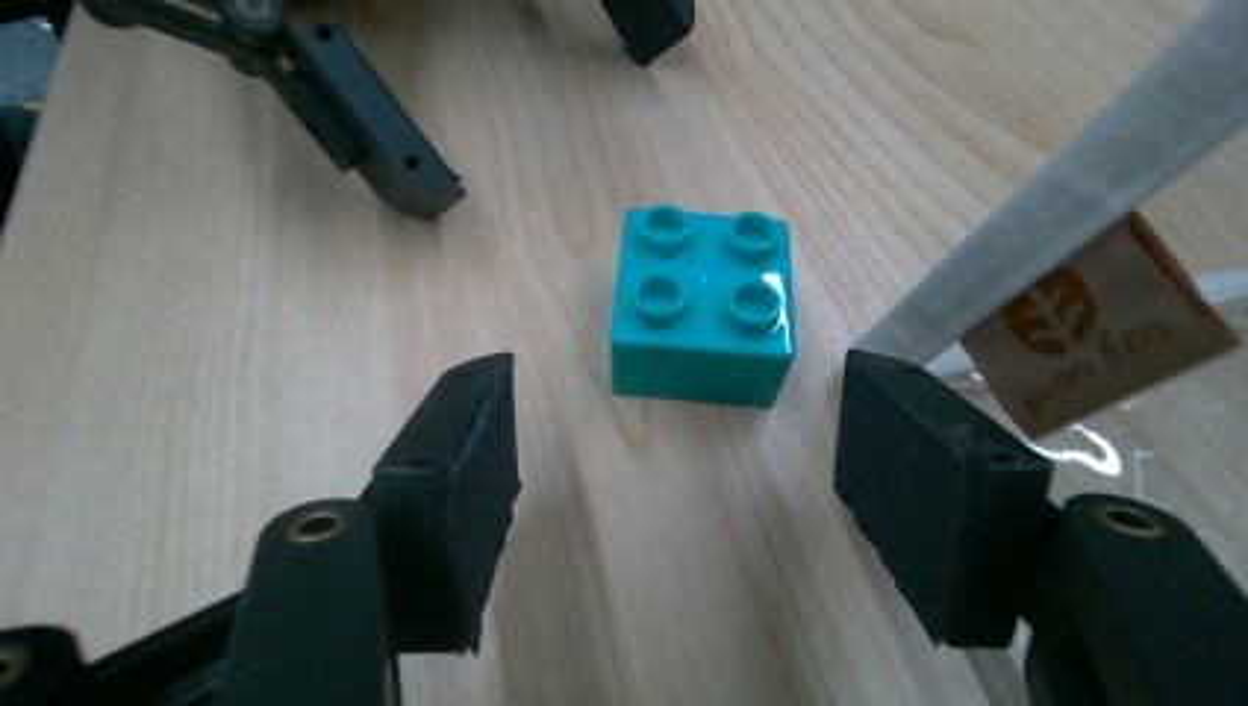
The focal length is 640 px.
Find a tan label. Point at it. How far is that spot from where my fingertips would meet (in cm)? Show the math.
Where the fingertips would meet: pixel (674, 390), depth ≈ 11.2 cm
Tan label: pixel (1099, 325), depth ≈ 7.8 cm
Ahead = object depth − fingertip depth = 7.8 − 11.2 = -3.4 cm
Right of the fingertips ≈ 5.0 cm
Down from the fingertips ≈ -1.0 cm
Distance = √(ahead² + right² + down²) = √((-3.4)² + 5.0² + (-1.0)²) = 6.1 cm
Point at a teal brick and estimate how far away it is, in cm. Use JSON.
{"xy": [704, 304], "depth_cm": 11.1}
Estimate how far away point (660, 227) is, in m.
0.121
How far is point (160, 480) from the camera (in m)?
0.113
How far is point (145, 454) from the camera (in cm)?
11.6
